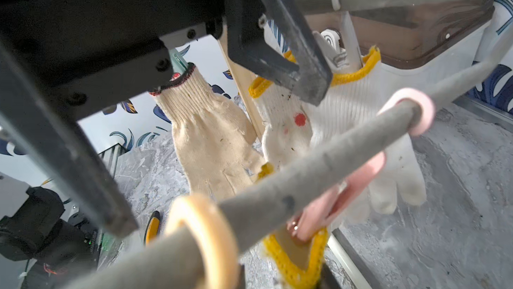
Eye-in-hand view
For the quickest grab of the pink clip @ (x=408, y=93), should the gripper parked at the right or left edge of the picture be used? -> right
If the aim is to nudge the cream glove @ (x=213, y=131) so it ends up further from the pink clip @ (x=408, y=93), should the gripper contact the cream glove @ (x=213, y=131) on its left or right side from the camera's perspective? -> right
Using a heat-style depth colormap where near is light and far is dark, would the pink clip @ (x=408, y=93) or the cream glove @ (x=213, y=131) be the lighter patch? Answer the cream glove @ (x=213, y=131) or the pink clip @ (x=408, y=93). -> the pink clip
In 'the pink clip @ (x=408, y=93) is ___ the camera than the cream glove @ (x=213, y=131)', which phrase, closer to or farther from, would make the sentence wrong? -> farther from
